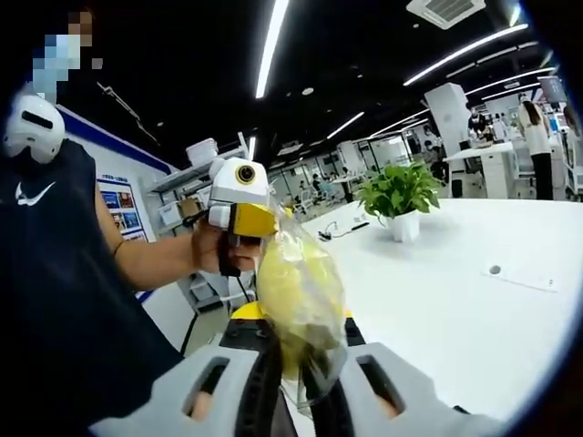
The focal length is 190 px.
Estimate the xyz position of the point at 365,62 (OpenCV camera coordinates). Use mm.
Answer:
(1241, -2598, 2320)

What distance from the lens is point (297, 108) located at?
3.70 metres

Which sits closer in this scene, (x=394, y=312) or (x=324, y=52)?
(x=394, y=312)

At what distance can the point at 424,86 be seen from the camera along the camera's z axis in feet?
10.91

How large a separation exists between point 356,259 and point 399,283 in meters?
0.28

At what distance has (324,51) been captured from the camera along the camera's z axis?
6.387ft

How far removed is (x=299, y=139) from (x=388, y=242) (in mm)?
5102

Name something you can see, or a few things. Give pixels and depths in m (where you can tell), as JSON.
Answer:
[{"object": "small round port", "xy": [495, 270]}, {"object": "clear plastic bag", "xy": [301, 296]}, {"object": "wide white table", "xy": [456, 310]}, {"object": "black shirt", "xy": [55, 273]}, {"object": "potted green plant", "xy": [399, 196], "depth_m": 0.617}]

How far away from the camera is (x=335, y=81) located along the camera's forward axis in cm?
289.3

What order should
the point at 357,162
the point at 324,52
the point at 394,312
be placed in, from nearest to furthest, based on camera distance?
the point at 394,312 → the point at 324,52 → the point at 357,162

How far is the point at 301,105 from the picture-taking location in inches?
141.62

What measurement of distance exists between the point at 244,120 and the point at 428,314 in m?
4.00

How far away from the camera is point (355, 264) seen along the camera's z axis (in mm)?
725

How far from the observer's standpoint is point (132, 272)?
0.28 metres

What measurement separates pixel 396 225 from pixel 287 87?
3.10m

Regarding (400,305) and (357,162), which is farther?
(357,162)

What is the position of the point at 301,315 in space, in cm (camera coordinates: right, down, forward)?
(0.3, 4.1, 7.0)

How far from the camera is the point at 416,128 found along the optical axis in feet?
14.26
